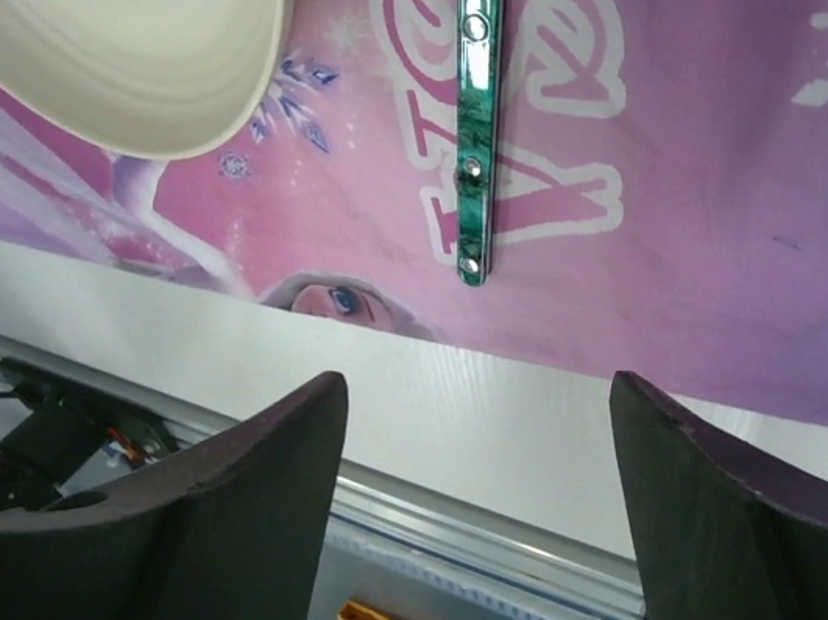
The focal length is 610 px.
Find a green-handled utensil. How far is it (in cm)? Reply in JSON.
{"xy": [476, 151], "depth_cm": 19.7}
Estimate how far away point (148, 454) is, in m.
0.55
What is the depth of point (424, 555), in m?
0.47
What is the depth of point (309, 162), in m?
0.24
